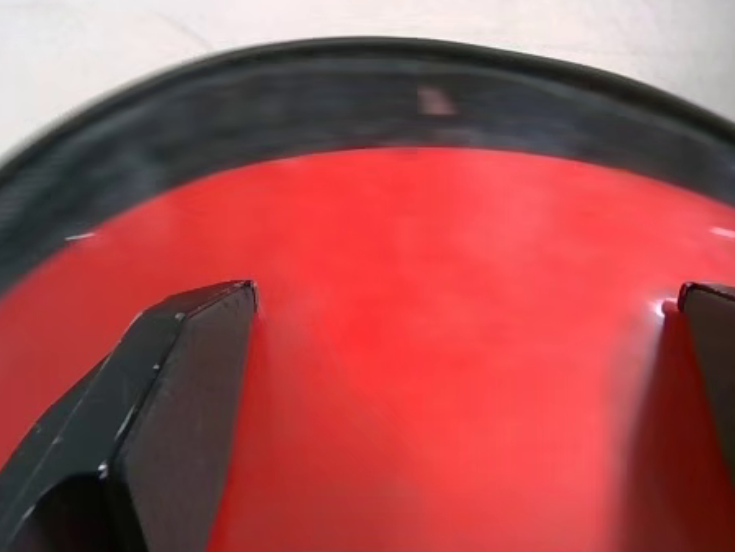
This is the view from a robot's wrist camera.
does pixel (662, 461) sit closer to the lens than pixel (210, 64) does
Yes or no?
yes
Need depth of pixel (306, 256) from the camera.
12 centimetres
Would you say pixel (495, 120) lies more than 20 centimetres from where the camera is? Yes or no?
no
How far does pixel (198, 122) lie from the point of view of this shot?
13 centimetres
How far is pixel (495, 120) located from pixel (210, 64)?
6 centimetres
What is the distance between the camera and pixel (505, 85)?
13 centimetres
